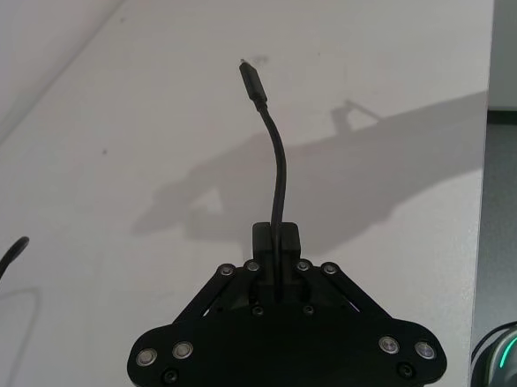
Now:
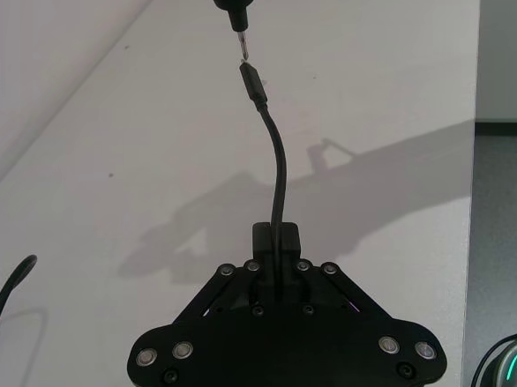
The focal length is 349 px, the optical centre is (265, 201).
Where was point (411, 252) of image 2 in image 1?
[419, 236]
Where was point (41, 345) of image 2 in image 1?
[33, 325]
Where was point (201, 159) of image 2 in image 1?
[201, 137]
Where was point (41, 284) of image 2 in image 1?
[34, 263]
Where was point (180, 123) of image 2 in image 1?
[179, 101]
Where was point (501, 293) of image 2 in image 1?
[498, 282]
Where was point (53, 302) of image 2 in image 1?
[46, 282]
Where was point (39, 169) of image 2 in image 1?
[32, 146]
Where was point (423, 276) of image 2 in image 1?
[430, 260]
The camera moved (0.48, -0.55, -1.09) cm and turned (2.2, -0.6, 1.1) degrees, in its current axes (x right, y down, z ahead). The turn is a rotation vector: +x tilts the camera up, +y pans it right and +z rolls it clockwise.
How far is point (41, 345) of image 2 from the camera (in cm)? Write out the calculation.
Same point in image 1: (33, 325)
Lens distortion: small
Without the rotation = (33, 325) rotated by (-2.2, 0.6, -1.1) degrees = (37, 344)
Disparity in x = 37 - 41 = -4 px, too small to triangulate
Estimated depth ≈ 28.9 cm
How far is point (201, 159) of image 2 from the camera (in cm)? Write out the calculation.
Same point in image 1: (201, 137)
Lens distortion: small
Without the rotation = (201, 137) rotated by (-2.2, 0.6, -1.1) degrees = (204, 152)
Disparity in y = 152 - 159 = -7 px, too small to triangulate
Estimated depth ≈ 37.3 cm
